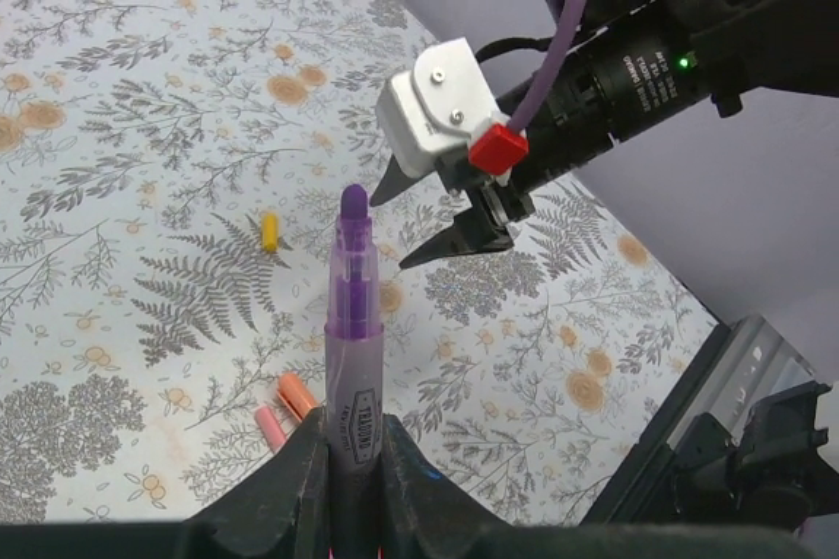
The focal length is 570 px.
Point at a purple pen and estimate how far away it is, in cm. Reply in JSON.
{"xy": [353, 321], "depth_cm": 10.1}
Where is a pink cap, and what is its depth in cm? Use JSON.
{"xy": [273, 431], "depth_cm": 39.2}
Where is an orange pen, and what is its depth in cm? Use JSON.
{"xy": [295, 394], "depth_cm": 39.7}
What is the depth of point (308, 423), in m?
0.130
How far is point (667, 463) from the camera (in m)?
0.511
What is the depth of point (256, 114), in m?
0.530
